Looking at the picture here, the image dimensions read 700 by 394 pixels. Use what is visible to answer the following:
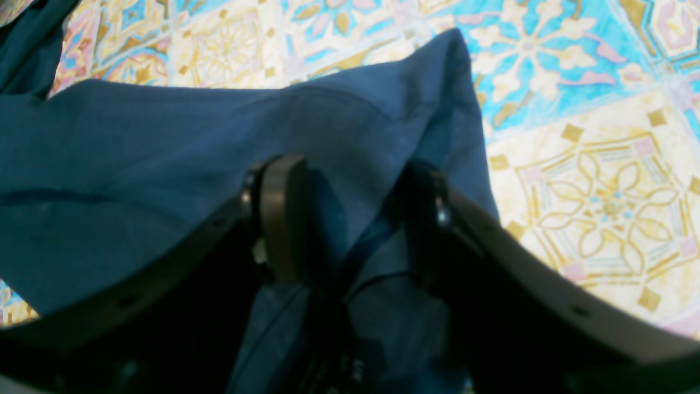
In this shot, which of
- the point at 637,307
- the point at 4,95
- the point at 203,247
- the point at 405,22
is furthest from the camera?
the point at 4,95

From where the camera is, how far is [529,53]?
14.9cm

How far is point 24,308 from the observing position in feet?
0.622

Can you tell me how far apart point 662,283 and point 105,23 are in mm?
413

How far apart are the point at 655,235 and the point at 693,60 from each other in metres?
0.081

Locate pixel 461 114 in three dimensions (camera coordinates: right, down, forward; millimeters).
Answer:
(49, -37, 132)

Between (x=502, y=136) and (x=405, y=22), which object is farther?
(x=405, y=22)

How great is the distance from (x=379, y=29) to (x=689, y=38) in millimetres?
146

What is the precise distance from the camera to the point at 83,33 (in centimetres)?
27.0

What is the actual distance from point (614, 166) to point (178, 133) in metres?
0.221

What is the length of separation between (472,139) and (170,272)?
12.1cm

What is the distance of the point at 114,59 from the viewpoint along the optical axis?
247mm

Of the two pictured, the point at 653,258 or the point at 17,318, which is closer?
the point at 653,258

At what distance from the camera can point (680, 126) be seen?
12.2cm

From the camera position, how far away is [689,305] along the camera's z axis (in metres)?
0.107

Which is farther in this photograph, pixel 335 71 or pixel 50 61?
pixel 50 61

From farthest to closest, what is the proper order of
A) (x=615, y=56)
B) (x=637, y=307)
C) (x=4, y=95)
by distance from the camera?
(x=4, y=95) → (x=615, y=56) → (x=637, y=307)

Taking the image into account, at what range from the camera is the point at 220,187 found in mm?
157

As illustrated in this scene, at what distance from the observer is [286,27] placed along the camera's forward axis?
0.202 metres

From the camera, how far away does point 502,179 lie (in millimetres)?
136

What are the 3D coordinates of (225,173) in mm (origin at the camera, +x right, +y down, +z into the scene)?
(-66, -13, 157)

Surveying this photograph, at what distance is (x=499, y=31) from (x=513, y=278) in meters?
0.149

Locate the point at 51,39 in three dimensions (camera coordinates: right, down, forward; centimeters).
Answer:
(-28.5, -15.1, 28.0)
